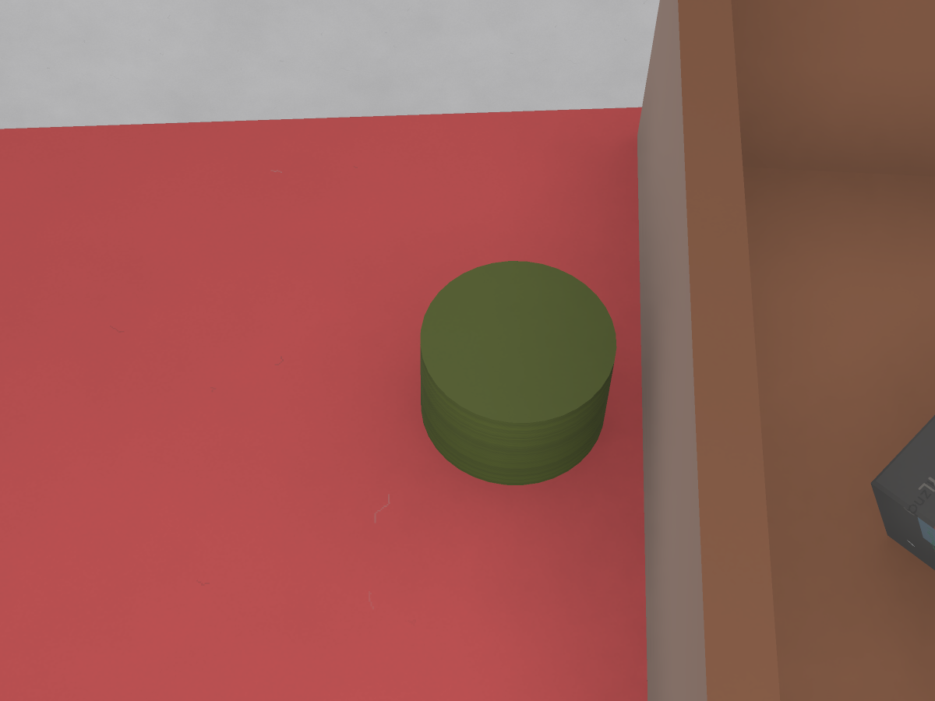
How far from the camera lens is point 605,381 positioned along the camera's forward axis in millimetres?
327

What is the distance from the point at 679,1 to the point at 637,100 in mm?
609

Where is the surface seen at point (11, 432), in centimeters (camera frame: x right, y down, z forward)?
(-10.6, 1.9, 34.9)

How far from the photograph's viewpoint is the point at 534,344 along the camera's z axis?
332mm

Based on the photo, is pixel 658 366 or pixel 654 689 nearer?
pixel 654 689

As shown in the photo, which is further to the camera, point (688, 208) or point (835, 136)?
point (835, 136)

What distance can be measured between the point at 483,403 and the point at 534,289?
0.108 feet

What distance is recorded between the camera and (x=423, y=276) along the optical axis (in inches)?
14.81

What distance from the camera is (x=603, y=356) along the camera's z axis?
331 mm

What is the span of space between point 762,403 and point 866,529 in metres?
0.038

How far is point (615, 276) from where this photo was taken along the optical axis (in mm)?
377

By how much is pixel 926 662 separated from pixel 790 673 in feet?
0.096

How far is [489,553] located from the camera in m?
0.334

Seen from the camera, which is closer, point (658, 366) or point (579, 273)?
point (658, 366)

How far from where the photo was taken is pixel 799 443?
348mm

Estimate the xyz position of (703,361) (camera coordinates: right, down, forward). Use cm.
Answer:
(4.3, 0.2, 27.3)

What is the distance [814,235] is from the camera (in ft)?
1.253

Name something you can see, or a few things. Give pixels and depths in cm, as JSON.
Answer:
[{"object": "cylinder", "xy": [516, 371], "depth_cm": 32.8}]
